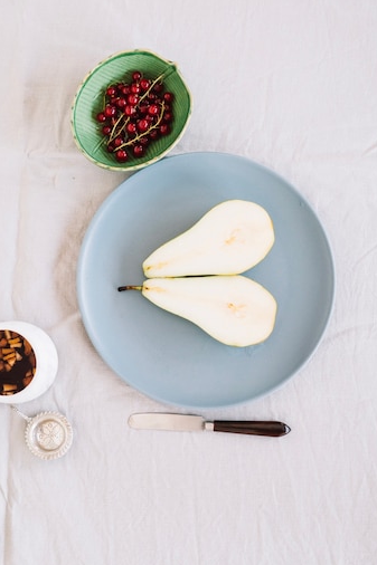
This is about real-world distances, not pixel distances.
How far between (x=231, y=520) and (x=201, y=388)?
0.12 m

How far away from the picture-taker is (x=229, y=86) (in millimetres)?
613

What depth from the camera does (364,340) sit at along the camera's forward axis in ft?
1.93

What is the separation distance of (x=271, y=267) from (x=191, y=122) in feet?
0.52

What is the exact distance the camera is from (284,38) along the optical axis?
2.01 feet

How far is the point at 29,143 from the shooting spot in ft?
2.02

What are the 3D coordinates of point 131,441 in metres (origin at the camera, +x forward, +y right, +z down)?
(0.58, -0.05, 0.14)

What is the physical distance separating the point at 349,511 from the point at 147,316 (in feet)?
0.82

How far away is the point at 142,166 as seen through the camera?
564 mm

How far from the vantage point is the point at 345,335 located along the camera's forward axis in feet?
1.93

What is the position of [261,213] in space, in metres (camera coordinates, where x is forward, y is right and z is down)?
(0.55, 0.06, -0.06)

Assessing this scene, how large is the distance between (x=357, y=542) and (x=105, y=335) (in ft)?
0.95

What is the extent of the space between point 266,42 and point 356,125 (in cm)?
12

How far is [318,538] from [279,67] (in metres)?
0.43

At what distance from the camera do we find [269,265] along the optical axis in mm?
583

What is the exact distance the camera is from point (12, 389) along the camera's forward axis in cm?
55

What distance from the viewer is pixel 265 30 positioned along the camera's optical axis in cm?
61

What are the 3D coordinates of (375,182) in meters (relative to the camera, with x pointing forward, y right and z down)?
(0.60, 0.17, -0.09)
